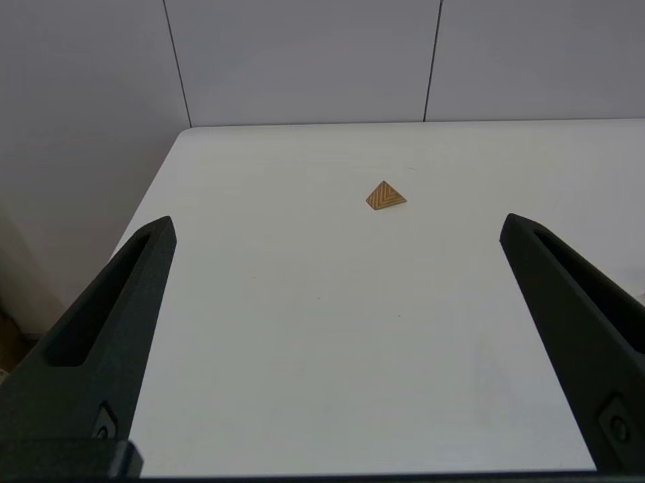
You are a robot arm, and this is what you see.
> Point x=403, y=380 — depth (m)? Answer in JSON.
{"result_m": 0.362}
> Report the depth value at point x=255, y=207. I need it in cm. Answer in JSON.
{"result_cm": 55.1}
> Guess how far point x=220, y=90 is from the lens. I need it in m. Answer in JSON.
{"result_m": 0.700}
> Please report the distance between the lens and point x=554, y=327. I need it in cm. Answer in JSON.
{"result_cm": 9.9}
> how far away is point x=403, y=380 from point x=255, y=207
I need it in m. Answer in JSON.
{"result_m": 0.291}
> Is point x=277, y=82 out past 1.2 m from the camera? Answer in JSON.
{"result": false}
